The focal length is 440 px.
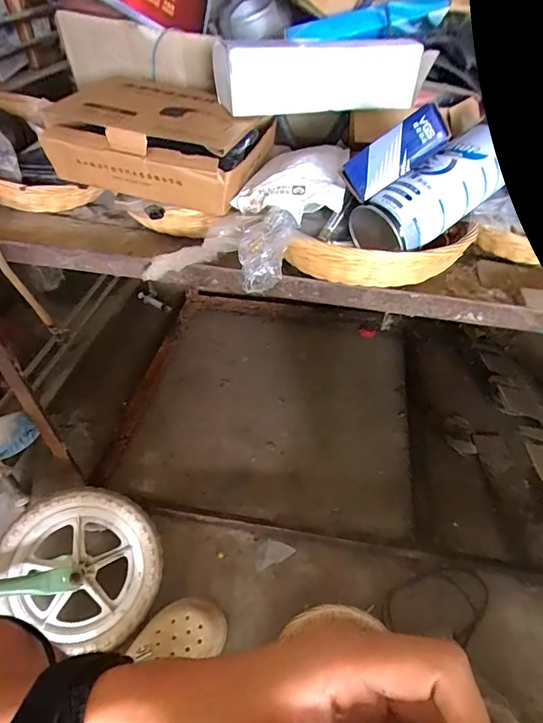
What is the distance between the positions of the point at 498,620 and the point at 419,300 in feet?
2.21

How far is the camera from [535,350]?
94.1cm

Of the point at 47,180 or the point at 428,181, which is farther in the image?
the point at 47,180

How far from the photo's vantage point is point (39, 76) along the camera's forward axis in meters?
0.78

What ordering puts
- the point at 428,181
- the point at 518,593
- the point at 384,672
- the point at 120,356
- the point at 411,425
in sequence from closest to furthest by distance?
the point at 384,672 → the point at 428,181 → the point at 518,593 → the point at 411,425 → the point at 120,356

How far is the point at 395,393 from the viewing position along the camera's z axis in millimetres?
1161

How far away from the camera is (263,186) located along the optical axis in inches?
15.97

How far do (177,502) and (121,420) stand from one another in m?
0.25

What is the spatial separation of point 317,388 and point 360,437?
186mm

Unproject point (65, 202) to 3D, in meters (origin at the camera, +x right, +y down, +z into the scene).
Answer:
(-0.245, -0.189, 0.522)

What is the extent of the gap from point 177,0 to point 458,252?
0.52 m

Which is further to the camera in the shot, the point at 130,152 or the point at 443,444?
the point at 443,444

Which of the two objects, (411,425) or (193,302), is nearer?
(411,425)

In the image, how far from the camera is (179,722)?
17.1cm

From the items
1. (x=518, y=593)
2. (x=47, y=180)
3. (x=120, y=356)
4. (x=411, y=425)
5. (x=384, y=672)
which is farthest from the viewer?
(x=120, y=356)

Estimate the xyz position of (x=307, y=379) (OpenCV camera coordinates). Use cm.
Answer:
(9.7, 4.8, 118.1)

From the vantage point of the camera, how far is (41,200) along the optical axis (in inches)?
19.82

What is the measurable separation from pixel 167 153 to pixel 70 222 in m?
0.20

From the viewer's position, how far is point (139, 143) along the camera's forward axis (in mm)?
403

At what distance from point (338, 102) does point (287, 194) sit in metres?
0.14

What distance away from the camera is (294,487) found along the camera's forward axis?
3.081 feet

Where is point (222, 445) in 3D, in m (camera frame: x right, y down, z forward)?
(-0.115, 0.196, 1.021)

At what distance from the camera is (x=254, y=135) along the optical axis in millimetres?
443
